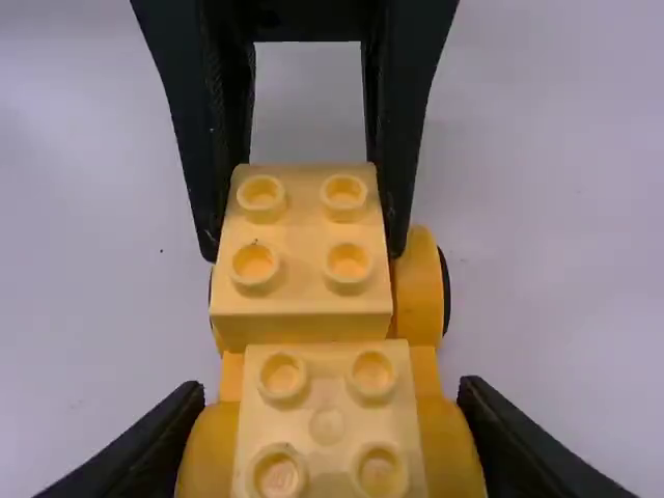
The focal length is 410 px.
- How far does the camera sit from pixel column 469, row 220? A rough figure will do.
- Roughly 0.15 m
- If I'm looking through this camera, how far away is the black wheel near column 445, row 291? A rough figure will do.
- Roughly 0.10 m
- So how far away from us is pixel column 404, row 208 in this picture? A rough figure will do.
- Roughly 0.08 m
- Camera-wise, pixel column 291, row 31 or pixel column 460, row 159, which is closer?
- Pixel column 291, row 31
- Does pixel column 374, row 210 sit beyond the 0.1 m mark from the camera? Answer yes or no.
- No
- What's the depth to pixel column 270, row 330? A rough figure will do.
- Roughly 0.08 m
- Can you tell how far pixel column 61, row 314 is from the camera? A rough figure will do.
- Roughly 0.13 m
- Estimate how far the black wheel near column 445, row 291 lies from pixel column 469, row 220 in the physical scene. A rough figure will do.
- Roughly 0.05 m
